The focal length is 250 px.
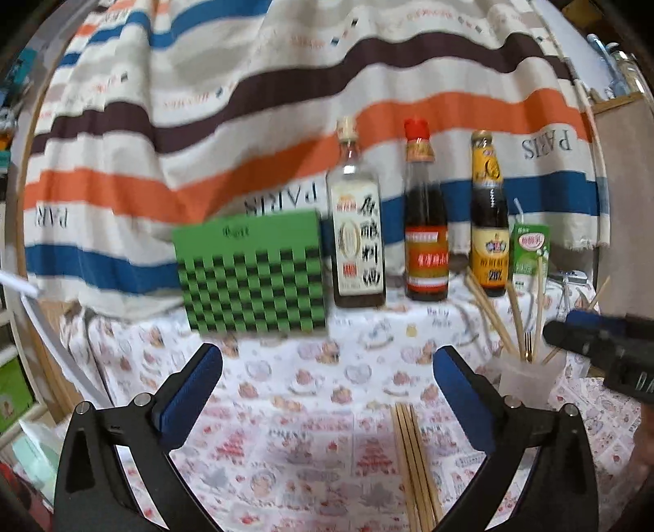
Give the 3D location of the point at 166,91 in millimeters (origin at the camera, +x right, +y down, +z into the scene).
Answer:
(-294, -335, 302)

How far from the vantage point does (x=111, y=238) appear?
0.290m

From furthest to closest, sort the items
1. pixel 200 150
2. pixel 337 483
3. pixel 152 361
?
pixel 152 361, pixel 200 150, pixel 337 483

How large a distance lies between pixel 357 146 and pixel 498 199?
0.702 ft

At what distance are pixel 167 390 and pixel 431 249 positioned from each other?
12.42 inches

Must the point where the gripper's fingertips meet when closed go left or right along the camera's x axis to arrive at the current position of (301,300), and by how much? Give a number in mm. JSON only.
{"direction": "left", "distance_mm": 25}

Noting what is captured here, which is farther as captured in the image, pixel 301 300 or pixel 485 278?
pixel 485 278

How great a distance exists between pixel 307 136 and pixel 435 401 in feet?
1.474

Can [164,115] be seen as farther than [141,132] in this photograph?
Yes

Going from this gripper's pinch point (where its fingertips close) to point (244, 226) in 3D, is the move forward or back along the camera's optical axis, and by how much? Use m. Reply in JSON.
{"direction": "forward", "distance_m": 0.123}

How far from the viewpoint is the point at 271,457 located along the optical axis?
0.236 metres

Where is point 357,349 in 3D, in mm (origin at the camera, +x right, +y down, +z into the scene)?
(40, 96, 306)

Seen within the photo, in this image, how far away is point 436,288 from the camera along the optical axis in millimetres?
317

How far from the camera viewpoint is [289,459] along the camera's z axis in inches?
9.18

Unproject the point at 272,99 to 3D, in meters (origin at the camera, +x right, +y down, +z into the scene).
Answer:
(-0.075, -0.243, 0.285)

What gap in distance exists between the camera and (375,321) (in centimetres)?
29.8

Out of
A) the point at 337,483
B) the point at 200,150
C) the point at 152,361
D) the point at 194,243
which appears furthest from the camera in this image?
the point at 152,361

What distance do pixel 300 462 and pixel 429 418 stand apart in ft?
0.588

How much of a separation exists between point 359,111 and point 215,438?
50.5 centimetres

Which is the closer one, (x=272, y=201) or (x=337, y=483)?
(x=337, y=483)

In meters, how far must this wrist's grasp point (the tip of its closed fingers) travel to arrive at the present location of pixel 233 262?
0.172

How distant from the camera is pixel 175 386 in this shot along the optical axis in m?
0.071

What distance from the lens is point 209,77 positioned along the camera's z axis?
11.93 inches

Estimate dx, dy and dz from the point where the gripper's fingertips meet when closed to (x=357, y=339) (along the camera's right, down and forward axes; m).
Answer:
(0.040, 0.047, 0.173)

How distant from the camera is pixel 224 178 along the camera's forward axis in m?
0.315

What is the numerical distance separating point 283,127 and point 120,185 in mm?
261

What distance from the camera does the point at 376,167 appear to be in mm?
320
